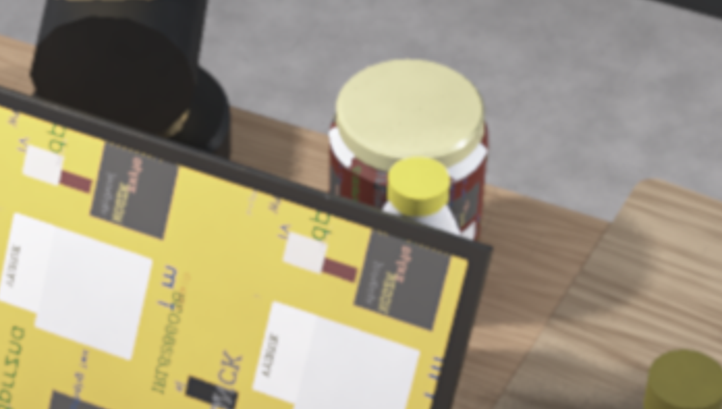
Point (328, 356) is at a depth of 116.5 centimeters.
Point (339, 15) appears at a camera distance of 287.9 centimeters.
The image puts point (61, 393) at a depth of 121.8 centimeters.
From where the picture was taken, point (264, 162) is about 141.6 centimeters away.
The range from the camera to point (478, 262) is 113.1 centimeters.
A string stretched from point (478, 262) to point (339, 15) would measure 176.8 centimeters.
